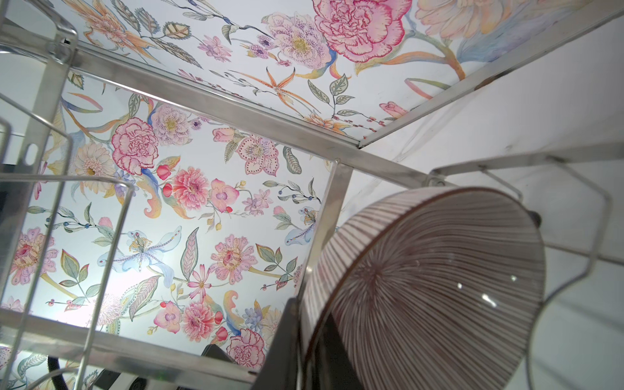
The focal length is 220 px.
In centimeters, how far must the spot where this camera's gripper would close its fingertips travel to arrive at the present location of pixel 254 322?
76.4

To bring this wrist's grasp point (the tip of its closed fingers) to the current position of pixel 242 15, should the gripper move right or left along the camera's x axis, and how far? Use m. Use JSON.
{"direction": "left", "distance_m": 0.098}

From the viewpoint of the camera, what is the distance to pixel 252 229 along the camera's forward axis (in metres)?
0.734

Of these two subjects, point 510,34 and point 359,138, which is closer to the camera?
point 510,34

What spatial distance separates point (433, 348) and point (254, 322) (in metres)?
0.745

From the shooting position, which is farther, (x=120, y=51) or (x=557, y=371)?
(x=120, y=51)

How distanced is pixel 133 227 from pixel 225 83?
1.691ft

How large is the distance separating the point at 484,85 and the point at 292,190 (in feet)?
1.875

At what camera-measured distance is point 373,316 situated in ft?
0.426

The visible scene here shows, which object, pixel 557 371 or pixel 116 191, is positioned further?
pixel 116 191

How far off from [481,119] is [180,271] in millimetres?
829

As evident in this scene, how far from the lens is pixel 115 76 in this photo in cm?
13.2

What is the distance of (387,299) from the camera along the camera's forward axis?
0.432 ft

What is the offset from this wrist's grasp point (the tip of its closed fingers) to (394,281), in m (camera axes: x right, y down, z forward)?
(0.056, 0.004, 0.036)

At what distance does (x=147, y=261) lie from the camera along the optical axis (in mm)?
700

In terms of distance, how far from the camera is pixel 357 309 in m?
0.127

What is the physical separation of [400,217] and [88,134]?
949mm

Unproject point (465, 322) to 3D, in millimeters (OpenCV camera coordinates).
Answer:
(87, 69, 117)

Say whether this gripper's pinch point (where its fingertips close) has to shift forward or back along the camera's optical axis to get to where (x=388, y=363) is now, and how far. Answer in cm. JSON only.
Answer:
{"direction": "forward", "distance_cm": 2.5}

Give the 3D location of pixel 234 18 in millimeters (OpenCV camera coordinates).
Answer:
(-115, -262, 366)

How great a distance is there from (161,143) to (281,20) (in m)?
0.572

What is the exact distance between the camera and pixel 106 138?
0.688 meters

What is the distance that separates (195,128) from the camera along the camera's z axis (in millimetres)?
716

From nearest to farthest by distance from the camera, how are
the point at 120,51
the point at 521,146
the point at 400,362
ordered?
the point at 400,362, the point at 521,146, the point at 120,51

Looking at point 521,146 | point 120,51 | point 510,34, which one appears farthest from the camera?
point 120,51

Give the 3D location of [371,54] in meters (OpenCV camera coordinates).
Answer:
(0.106, -0.189, 0.339)

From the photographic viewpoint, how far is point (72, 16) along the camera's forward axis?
0.533m
